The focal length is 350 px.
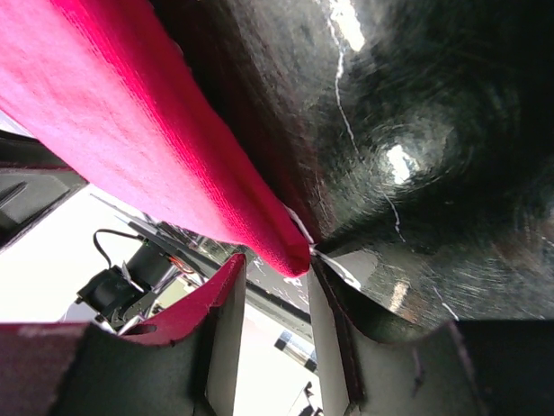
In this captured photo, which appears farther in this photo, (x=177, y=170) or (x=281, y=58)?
(x=177, y=170)

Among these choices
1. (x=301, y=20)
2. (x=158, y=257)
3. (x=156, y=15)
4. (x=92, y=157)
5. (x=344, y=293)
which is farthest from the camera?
(x=158, y=257)

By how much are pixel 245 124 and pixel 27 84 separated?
0.069 m

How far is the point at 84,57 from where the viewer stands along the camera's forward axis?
0.227 ft

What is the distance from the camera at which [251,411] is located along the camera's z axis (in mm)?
2203

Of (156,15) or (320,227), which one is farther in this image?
(320,227)

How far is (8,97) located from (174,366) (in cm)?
12.3

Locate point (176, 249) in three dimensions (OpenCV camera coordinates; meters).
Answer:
(-0.150, 0.063, 0.528)

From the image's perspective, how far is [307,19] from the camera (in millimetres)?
53

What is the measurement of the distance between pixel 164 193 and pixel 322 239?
57 millimetres

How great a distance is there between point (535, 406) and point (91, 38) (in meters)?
0.079

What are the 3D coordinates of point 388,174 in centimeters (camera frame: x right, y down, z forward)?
(2.3, -0.7, 7.1)

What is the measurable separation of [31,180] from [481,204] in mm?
248

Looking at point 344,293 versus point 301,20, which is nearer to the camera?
point 301,20

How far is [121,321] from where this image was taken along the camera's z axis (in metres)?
0.542

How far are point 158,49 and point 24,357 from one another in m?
0.058

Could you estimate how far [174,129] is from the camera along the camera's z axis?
0.076 m

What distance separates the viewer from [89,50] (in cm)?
6.6

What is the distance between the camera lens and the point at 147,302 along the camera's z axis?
1.886 ft

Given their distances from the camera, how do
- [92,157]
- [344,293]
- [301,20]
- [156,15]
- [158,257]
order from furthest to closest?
1. [158,257]
2. [92,157]
3. [344,293]
4. [156,15]
5. [301,20]

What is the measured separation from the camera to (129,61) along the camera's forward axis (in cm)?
6.6

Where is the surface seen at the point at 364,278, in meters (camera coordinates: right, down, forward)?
(0.033, 0.027, 0.133)

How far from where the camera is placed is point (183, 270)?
604 millimetres
